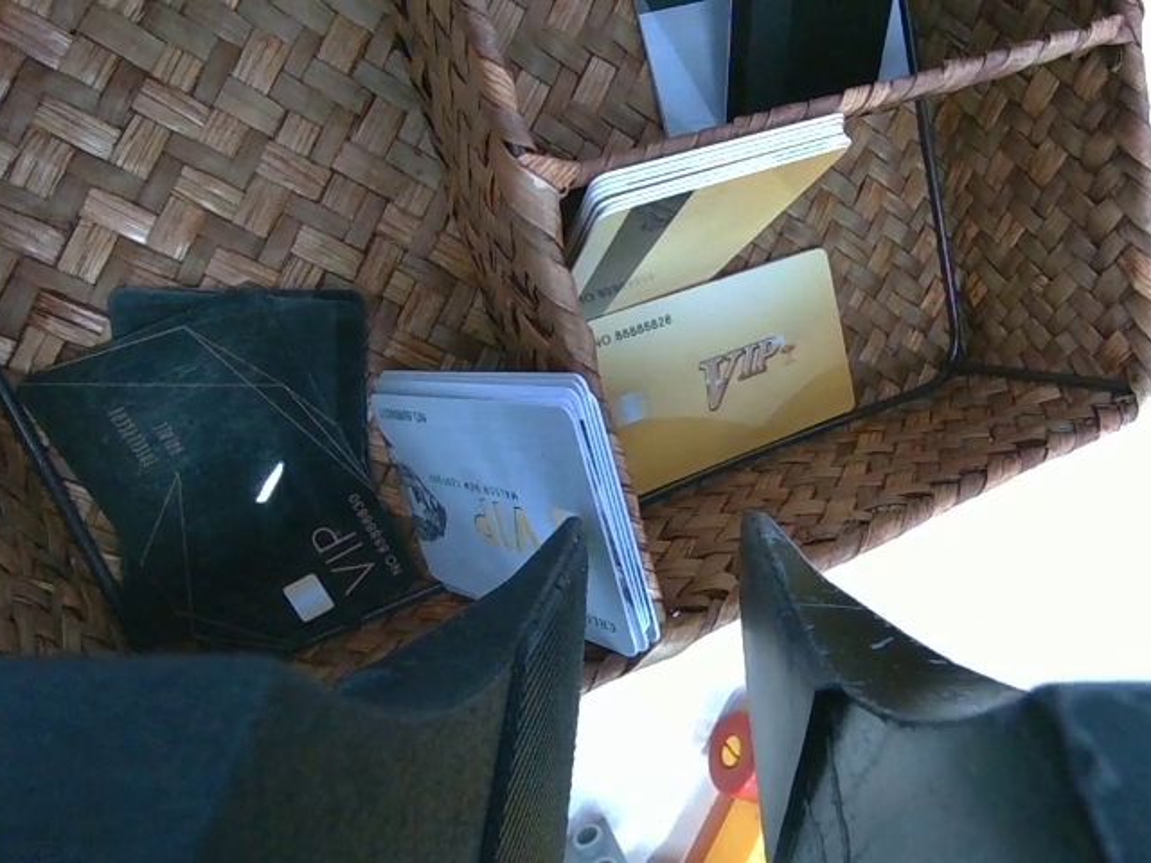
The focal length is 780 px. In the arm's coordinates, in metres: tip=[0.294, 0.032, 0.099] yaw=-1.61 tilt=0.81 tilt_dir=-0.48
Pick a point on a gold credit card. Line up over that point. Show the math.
Gold credit card: at (722, 358)
Spot straight below the gripper: (648, 519)
Offset right in the image ≈ 0.056 m
Offset up in the image ≈ 0.027 m
Image right, in the arm's axes = (cos(yaw), sin(yaw)) = (cos(-1.61), sin(-1.61)) = (-0.039, -0.999)
Image up, in the arm's axes = (-sin(yaw), cos(yaw)) = (0.999, -0.039)
Move = offset right × image right + offset up × image up = 0.056 × (-0.039, -0.999) + 0.027 × (0.999, -0.039) = (0.025, -0.057) m
Goal = tip + move = (0.294, 0.032) + (0.025, -0.057) = (0.319, -0.025) m
Distance to move = √(0.025² + (-0.057)²) = 0.062 m
Lined up already (within 0.02 m)? 0.062 ≥ 0.02, so no
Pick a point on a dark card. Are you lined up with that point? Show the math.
Dark card: at (209, 457)
Spot straight below the gripper: (648, 519)
Offset right in the image ≈ -0.086 m
Offset up in the image ≈ 0.006 m
Image right, in the arm's axes = (cos(yaw), sin(yaw)) = (cos(-1.61), sin(-1.61)) = (-0.039, -0.999)
Image up, in the arm's axes = (-sin(yaw), cos(yaw)) = (0.999, -0.039)
Move = offset right × image right + offset up × image up = -0.086 × (-0.039, -0.999) + 0.006 × (0.999, -0.039) = (0.009, 0.086) m
Goal = tip + move = (0.294, 0.032) + (0.009, 0.086) = (0.303, 0.118) m
Distance to move = √(0.009² + 0.086²) = 0.086 m
Lined up (within 0.02 m)? 0.086 ≥ 0.02, so no
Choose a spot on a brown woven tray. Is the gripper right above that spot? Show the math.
Brown woven tray: at (229, 142)
Spot straight below the gripper: (648, 519)
Offset right in the image ≈ -0.076 m
Offset up in the image ≈ 0.081 m
Image right, in the arm's axes = (cos(yaw), sin(yaw)) = (cos(-1.61), sin(-1.61)) = (-0.039, -0.999)
Image up, in the arm's axes = (-sin(yaw), cos(yaw)) = (0.999, -0.039)
Move = offset right × image right + offset up × image up = -0.076 × (-0.039, -0.999) + 0.081 × (0.999, -0.039) = (0.084, 0.073) m
Goal = tip + move = (0.294, 0.032) + (0.084, 0.073) = (0.378, 0.105) m
Distance to move = √(0.084² + 0.073²) = 0.111 m
Lined up (within 0.02 m)? 0.111 ≥ 0.02, so no
